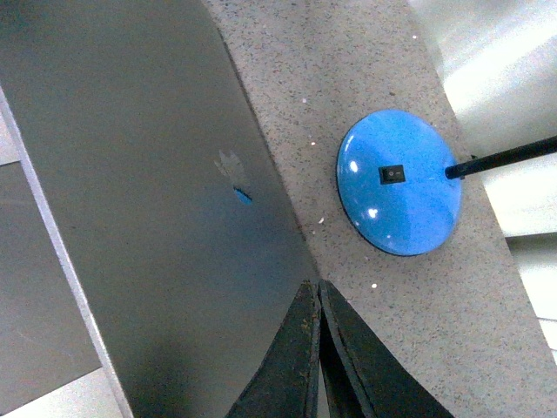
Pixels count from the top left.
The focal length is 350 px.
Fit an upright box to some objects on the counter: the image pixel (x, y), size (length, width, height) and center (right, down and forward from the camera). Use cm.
blue round lid: [394, 188], [13.3, 11.7, 3.6], [11.1, -2.5, 31.0] cm

